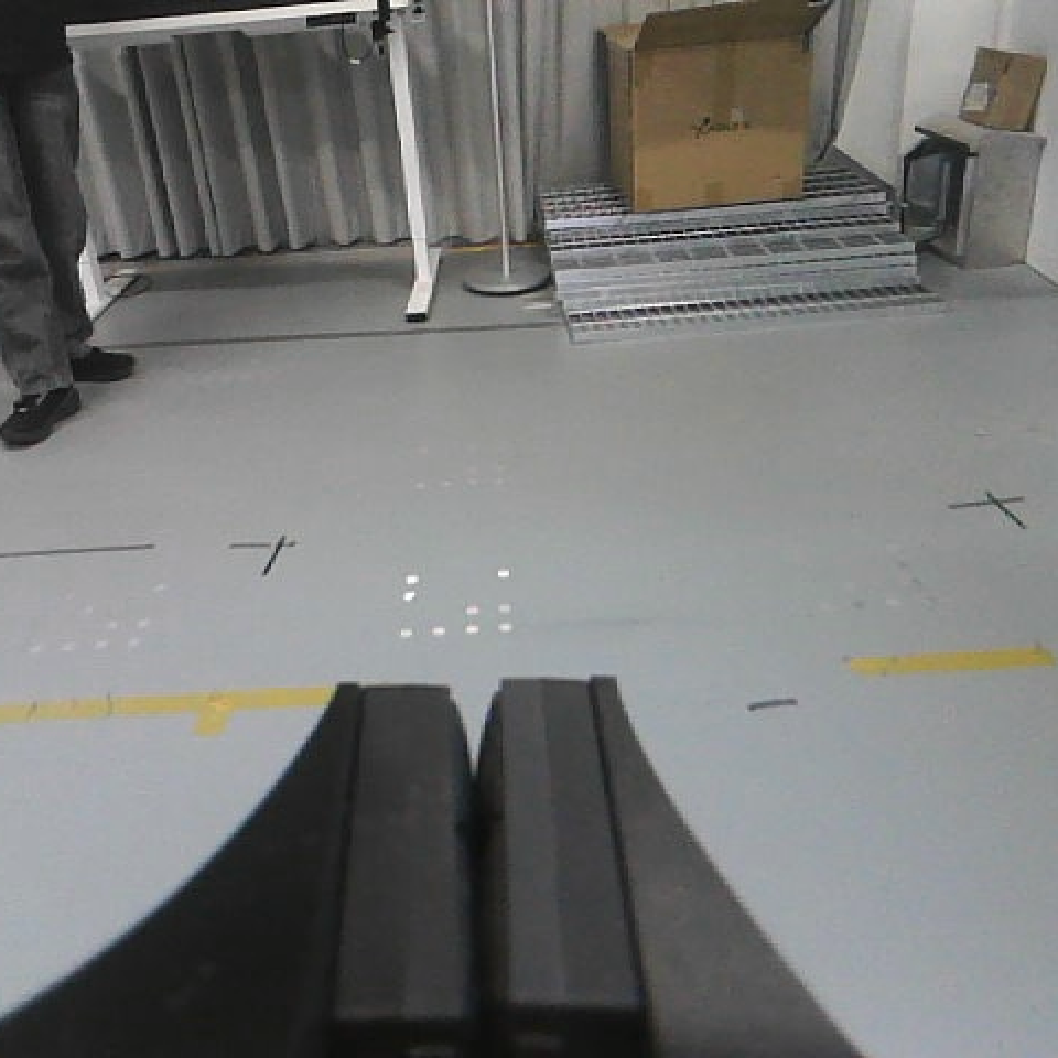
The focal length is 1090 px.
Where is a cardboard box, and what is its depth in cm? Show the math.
Location: (1006, 82)
Endpoints: (970, 80), (1036, 98)
Apparent size = sqrt((1036 - 970)^2 + (98 - 80)^2) = 68 px
Actual size ≈ 18.5 cm
Depth = focal length * actual size / apparent size = 1090 * 18.5 / 68 = 296.5 cm
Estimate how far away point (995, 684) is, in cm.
149.8
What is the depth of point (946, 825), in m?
1.28
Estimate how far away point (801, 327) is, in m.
2.77
